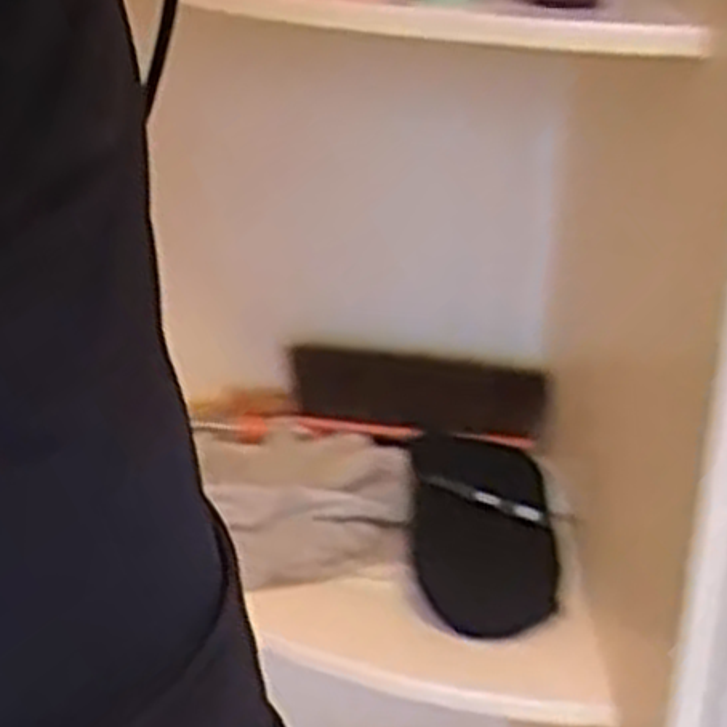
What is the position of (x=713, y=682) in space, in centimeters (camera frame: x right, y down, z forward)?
(21.8, 19.8, 80.0)

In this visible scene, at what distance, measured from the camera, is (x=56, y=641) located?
27.8cm

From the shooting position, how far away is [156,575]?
0.279m

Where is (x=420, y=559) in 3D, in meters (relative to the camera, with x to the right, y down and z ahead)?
(0.049, 0.168, 1.101)

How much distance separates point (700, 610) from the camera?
0.811 meters

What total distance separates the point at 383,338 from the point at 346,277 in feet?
0.246

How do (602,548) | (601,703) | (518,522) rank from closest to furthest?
(601,703) < (518,522) < (602,548)

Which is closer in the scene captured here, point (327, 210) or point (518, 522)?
point (518, 522)

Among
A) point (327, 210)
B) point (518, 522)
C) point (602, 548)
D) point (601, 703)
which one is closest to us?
point (601, 703)

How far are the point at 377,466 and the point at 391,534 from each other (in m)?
0.126

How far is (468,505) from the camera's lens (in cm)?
111.3

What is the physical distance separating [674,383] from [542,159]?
27.3 cm

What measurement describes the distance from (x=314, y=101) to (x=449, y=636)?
19.34 inches

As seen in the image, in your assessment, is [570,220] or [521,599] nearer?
[521,599]

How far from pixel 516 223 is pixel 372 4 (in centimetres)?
38.7

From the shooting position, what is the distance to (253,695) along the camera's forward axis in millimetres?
301

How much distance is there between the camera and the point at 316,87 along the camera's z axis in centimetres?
115.0

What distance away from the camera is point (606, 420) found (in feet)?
4.633

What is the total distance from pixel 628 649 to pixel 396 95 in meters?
0.617

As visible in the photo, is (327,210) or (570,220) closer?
(327,210)

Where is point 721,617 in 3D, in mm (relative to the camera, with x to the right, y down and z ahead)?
(224, 159, 803)

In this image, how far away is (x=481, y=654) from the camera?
1.026m

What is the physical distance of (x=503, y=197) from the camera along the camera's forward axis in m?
1.255
